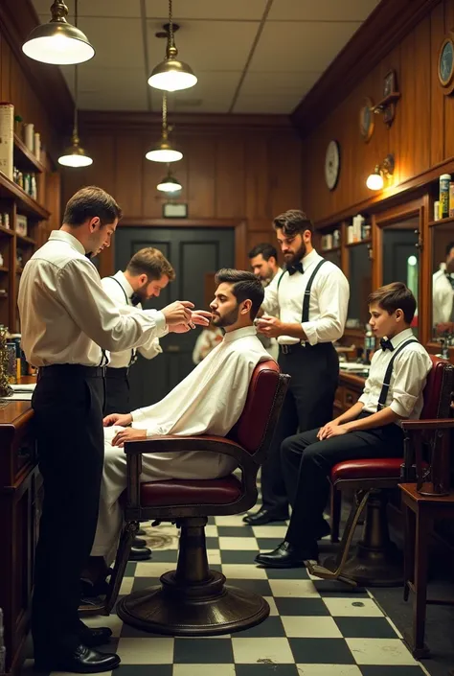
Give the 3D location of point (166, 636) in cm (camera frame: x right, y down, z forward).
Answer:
(-22, 108, 288)

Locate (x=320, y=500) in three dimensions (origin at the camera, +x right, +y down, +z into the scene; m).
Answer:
(0.42, 0.73, 3.58)

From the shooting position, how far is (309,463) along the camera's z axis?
3.54m

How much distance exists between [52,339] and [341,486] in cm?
150

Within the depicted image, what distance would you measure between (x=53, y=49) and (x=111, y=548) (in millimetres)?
2007

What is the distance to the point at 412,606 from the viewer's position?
3.22 m

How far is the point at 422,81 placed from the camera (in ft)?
14.4

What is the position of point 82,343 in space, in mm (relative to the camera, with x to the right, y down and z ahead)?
(-465, 19, 2564)

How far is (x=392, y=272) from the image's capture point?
16.9ft

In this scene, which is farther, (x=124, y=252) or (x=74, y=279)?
(x=124, y=252)

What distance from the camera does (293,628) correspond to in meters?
2.97

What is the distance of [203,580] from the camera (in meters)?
3.09

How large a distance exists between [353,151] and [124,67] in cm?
179

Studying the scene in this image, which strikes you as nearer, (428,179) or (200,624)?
(200,624)

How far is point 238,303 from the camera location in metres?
3.30

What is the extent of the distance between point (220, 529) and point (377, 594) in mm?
1249

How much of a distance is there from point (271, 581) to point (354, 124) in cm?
356

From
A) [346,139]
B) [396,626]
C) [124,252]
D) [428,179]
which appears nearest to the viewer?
[396,626]

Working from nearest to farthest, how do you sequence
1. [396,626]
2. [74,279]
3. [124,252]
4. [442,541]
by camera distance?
1. [74,279]
2. [396,626]
3. [442,541]
4. [124,252]

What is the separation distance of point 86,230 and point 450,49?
2.30 metres

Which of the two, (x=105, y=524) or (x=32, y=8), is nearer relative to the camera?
(x=105, y=524)

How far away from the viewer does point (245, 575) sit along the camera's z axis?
3605 mm

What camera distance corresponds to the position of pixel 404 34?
4.67 m
